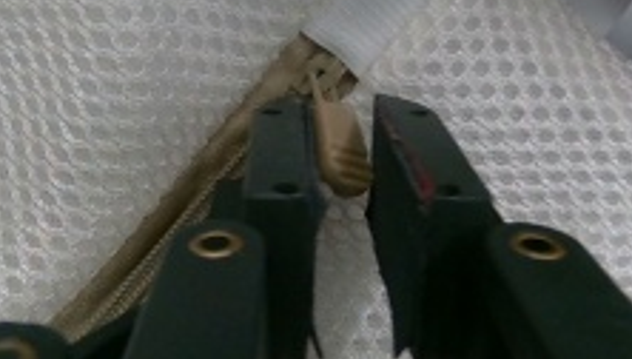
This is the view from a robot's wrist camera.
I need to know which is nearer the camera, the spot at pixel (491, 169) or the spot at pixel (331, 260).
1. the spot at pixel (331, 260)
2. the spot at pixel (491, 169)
1
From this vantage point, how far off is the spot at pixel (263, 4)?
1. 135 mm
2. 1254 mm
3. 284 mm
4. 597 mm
1
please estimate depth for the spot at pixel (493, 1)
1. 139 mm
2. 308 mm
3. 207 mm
1
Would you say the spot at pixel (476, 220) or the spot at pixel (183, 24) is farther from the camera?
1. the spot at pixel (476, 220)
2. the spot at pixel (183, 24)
2
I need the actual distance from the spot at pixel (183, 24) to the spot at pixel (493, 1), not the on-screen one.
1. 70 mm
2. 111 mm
1
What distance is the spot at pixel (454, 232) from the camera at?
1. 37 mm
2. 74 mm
2
